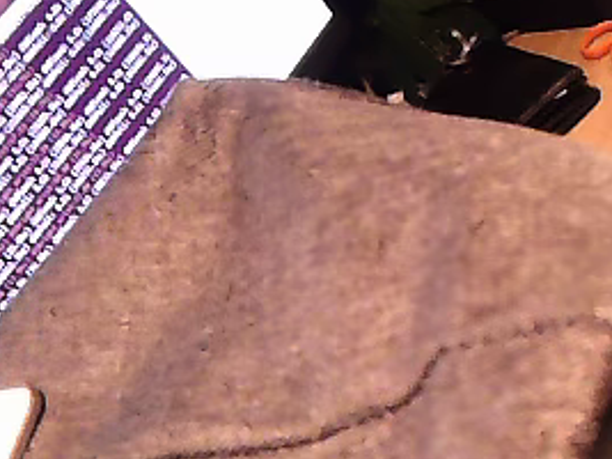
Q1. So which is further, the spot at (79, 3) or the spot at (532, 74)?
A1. The spot at (532, 74).

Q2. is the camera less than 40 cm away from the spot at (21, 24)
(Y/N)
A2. N.

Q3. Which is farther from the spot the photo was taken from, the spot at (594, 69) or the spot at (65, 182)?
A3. The spot at (594, 69).

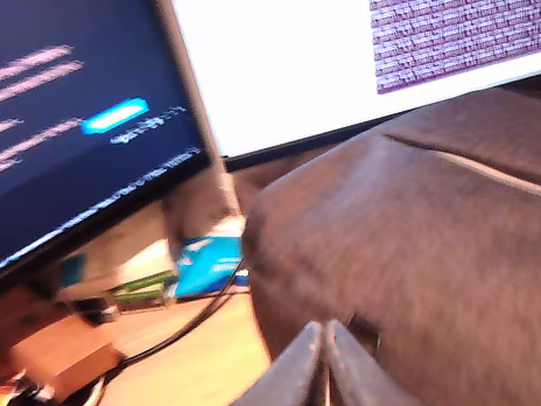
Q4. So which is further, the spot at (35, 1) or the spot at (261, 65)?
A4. The spot at (261, 65).

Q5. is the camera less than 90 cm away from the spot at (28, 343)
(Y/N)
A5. Y.

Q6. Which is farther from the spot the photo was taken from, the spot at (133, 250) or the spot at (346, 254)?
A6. The spot at (133, 250).

